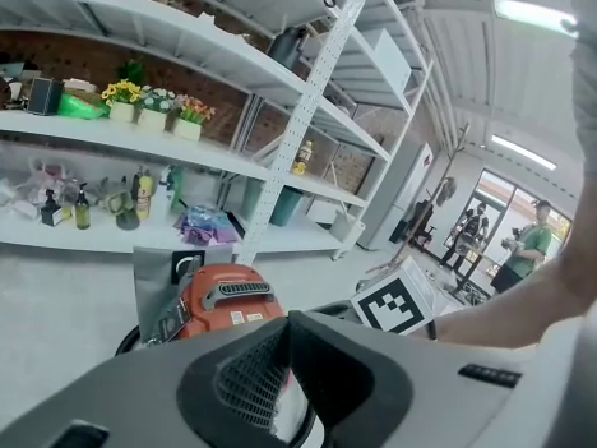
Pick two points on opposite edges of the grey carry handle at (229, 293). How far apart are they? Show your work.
True size ≈ 13.2 cm
Edges: (202, 299), (269, 286)
Size in pixels = √((269 - 202)² + (299 - 286)²) = 68 px
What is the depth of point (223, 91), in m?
1.108
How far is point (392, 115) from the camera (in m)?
2.197
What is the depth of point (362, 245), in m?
2.428
